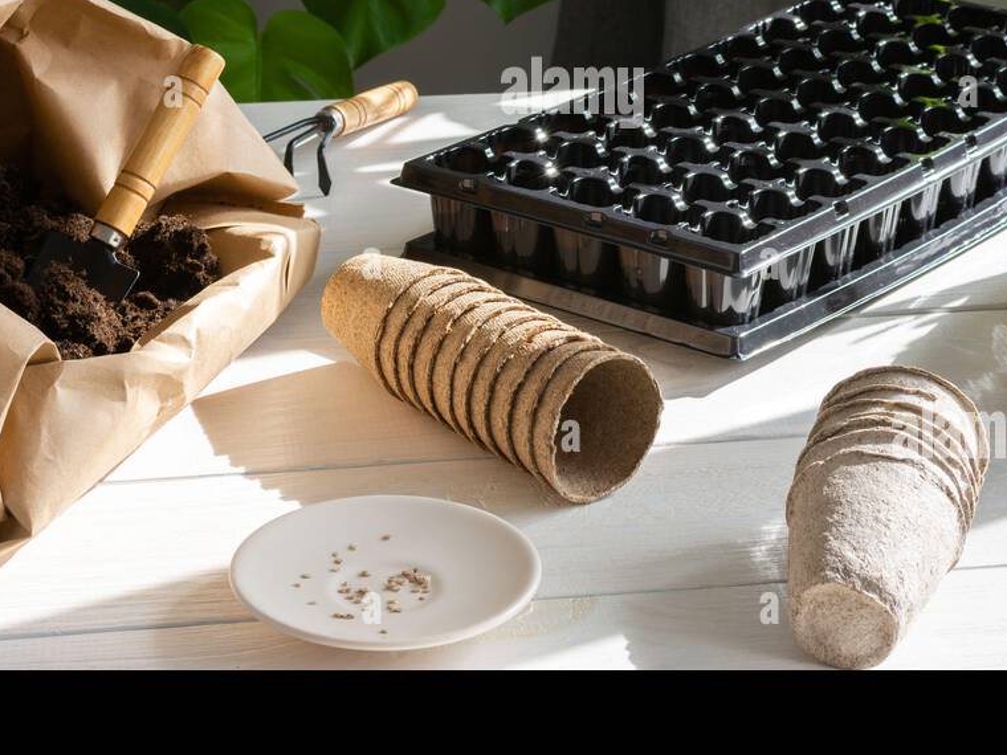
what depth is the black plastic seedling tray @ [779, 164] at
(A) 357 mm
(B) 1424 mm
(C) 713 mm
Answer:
(B)
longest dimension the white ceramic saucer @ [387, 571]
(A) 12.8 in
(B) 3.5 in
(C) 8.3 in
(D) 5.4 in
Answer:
(D)
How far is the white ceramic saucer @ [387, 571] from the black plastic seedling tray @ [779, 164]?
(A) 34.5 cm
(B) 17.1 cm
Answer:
(A)
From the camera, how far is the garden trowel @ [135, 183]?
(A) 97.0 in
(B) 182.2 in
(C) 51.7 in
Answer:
(C)
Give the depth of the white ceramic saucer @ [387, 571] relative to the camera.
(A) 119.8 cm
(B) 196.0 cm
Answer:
(A)
